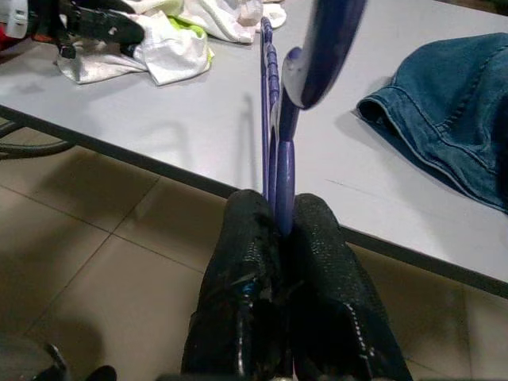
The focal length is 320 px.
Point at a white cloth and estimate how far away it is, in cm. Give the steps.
Pixel: (173, 53)
Edge pixels: (57, 63), (206, 40)
Span in the image = sqrt((206 - 57)**2 + (63 - 40)**2) = 151 px
Actual span ~ 15.1 cm
Distance from the camera = focal length * actual span / span in the image = 320 * 15.1 / 151 = 32.0 cm
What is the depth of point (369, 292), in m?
0.060
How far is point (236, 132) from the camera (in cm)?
28.1
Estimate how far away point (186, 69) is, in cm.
33.1
